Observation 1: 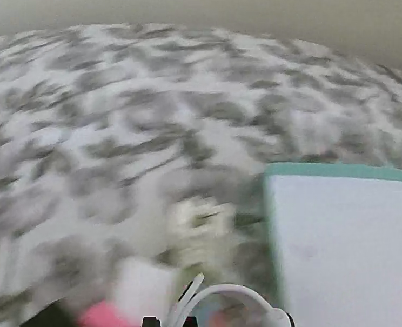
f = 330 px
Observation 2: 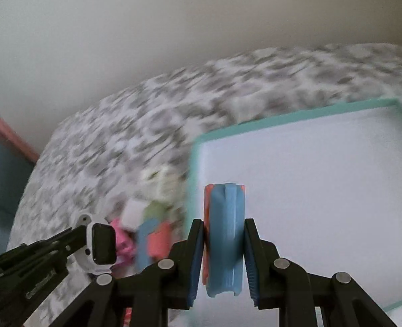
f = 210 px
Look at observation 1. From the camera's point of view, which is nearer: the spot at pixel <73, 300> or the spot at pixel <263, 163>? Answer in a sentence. Of the spot at pixel <73, 300> and the spot at pixel <263, 163>, the lower depth value goes to the spot at pixel <73, 300>.
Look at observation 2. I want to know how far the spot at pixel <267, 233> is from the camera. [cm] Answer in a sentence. The camera sees the spot at pixel <267, 233> at a depth of 19.7 centimetres.
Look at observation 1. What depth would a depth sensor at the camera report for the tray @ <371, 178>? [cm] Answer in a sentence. The depth of the tray @ <371, 178> is 27.2 centimetres.
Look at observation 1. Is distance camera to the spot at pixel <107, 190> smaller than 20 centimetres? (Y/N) N
